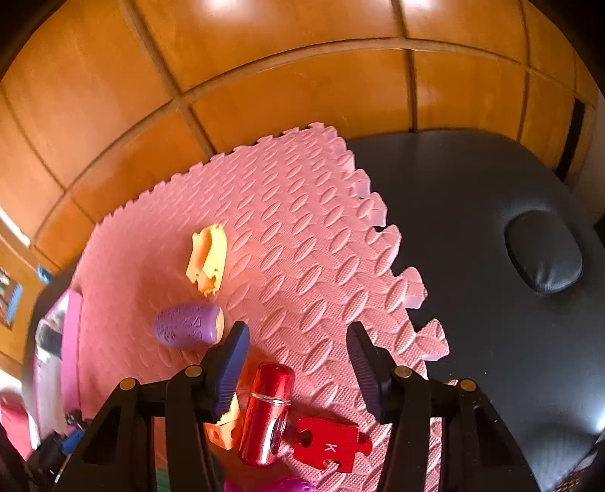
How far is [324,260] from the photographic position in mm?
194

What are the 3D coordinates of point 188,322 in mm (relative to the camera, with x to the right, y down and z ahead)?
(-84, 44, 161)

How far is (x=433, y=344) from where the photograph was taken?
0.437 feet

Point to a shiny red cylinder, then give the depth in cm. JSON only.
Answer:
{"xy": [269, 413], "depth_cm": 11.6}

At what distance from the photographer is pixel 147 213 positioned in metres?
0.33

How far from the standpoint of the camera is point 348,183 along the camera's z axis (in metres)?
0.24

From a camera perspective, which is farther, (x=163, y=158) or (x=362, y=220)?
(x=163, y=158)

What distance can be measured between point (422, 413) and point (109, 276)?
1.316 feet

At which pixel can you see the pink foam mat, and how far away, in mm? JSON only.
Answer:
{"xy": [287, 227], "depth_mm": 225}

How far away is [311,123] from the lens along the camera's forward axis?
35.0cm

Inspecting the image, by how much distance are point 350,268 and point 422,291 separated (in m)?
0.06

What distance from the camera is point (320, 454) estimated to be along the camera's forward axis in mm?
101

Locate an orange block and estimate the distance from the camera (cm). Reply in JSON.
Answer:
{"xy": [223, 428], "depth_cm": 11.2}

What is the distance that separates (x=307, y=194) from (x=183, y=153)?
28.0 centimetres

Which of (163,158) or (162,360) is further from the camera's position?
(163,158)

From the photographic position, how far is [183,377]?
7.0 cm

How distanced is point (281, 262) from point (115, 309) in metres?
0.23

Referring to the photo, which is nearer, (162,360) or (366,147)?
(162,360)

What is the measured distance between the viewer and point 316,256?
0.20m

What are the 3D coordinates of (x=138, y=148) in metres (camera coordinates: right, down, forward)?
(-0.299, -0.217, 0.321)
